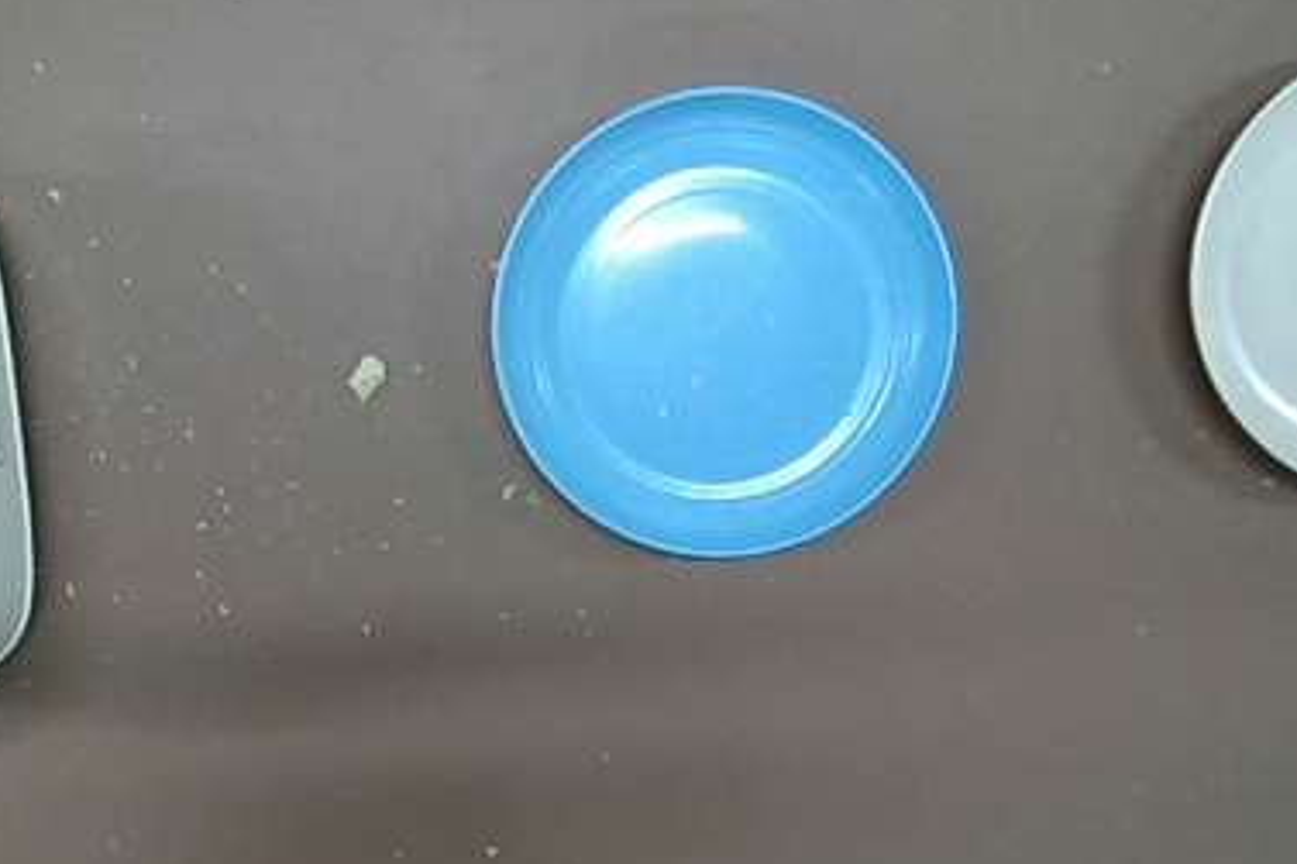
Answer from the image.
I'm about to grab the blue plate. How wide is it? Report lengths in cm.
Approximately 20.0 cm
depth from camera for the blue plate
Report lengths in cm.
Approximately 58.3 cm
